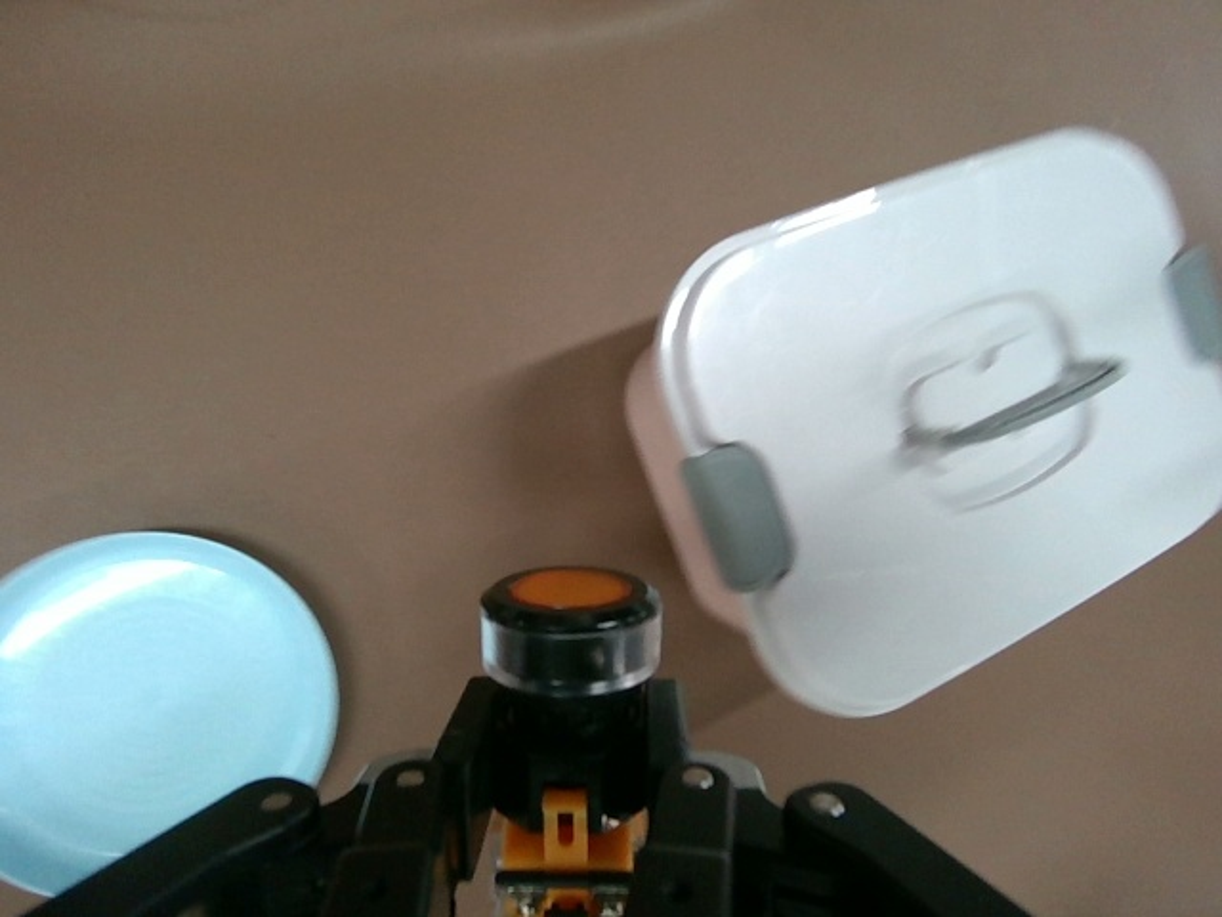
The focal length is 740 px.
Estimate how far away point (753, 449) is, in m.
0.329
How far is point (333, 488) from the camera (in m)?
0.422
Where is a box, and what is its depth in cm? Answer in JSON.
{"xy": [936, 423], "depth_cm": 36.0}
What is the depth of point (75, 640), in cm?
37.5
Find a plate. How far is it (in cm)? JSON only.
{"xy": [134, 698], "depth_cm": 38.2}
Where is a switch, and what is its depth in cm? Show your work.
Pixel: (569, 640)
Opposite edges: (482, 631), (661, 631)
Size in pixels = 661 - 482 = 179 px
Real size ≈ 3.4 cm
Distance from the camera = focal length × real size / size in pixels = 740 × 3.4 / 179 = 14.1 cm
